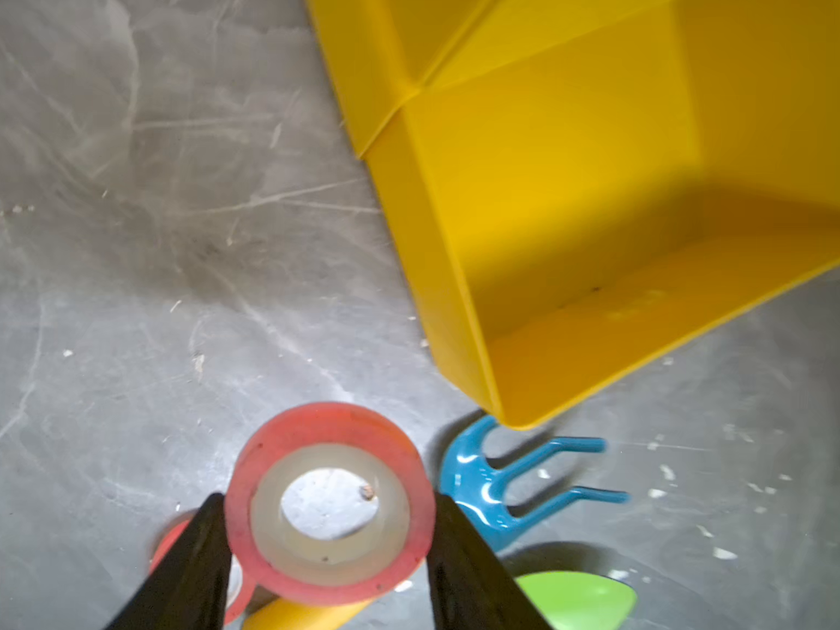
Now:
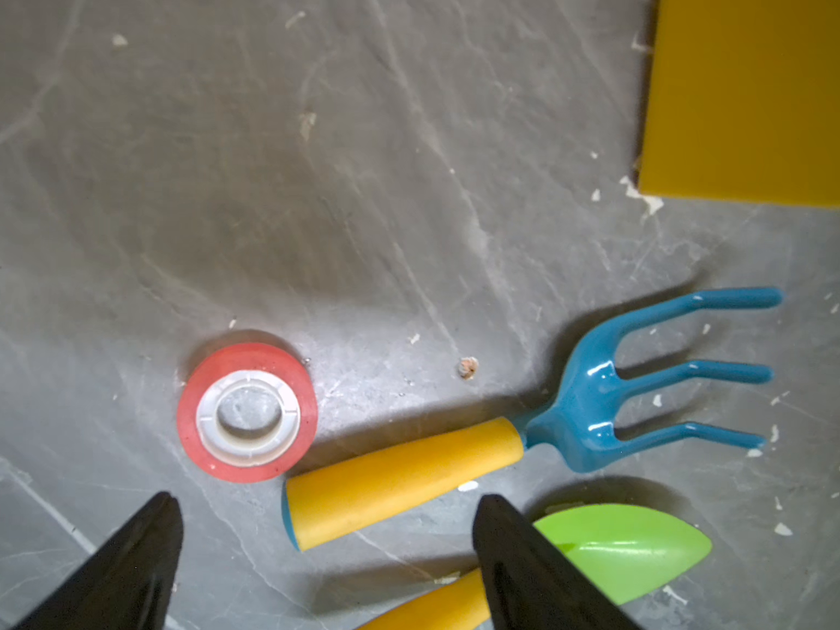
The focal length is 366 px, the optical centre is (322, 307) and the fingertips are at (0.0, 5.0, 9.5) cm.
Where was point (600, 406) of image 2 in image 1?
[488, 494]
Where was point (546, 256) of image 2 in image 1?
[403, 394]
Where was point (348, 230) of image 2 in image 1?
[246, 420]
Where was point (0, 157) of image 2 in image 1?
[3, 443]
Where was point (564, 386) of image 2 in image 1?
[450, 485]
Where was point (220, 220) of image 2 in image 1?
[153, 440]
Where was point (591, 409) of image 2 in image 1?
[481, 498]
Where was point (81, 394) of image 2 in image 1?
[78, 588]
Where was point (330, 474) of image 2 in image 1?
[273, 608]
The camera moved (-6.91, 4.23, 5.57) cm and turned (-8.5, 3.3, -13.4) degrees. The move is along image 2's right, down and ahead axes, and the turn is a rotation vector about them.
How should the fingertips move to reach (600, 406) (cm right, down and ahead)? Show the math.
Match in image 1: (488, 494)
Lens distortion: small
With the camera's turn undone = (488, 494) rotated by (8.5, -3.3, 13.4) degrees = (416, 455)
Disparity in x = 416 - 600 = -184 px
Pixels from centre = 416 - 322 = 94 px
Depth = (focal length * move right - pixels from centre * move ahead) / disparity = (366 * (-6.91) - 94 * 5.57) / (-184) = (-2529.06 - 523.58) / (-184) = -3052.64 / (-184) = 16.6 cm
Right of the camera: about 12.6 cm
Down from the camera: about 4.2 cm
Offset = (right, down, depth) - fingertips = (12.6, 4.2, 16.6) - (0.0, 5.0, 9.5) = (12.6, -0.8, 7.1) cm
Between the fingers? no
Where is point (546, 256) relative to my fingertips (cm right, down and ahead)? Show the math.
Match in image 1: (403, 394)
Lens distortion: small
With the camera's turn undone = (403, 394) rotated by (8.5, -3.3, 13.4) degrees = (364, 351)
Disparity in x = 364 - 546 = -182 px
Pixels from centre = 364 - 322 = 42 px
Depth = (focal length * move right - pixels from centre * move ahead) / disparity = (366 * (-6.91) - 42 * 5.57) / (-182) = (-2529.06 - 233.94) / (-182) = -2763 / (-182) = 15.2 cm
Right of the camera = (x - centre x) * depth / focal length = (546 - 322) * 15.2 / 366 = 9.3 cm
Down from the camera = (y - centre y) * depth / focal length = (256 - 307) * 15.2 / 366 = -2.1 cm
Offset = (right, down, depth) - fingertips = (9.3, -2.1, 15.2) - (0.0, 5.0, 9.5) = (9.3, -7.1, 5.7) cm
Between the fingers? no
